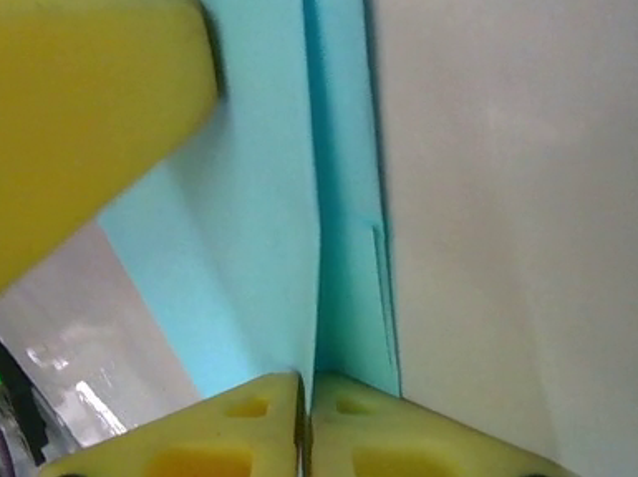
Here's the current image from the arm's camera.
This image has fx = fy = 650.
Input: I need to point straight at the paper at (252, 106). How much left/right, how much up/down, in m?
Output: left 0.007 metres and up 0.044 metres
Input: Depth reading at the paper at (252, 106), in m?
Output: about 0.078 metres
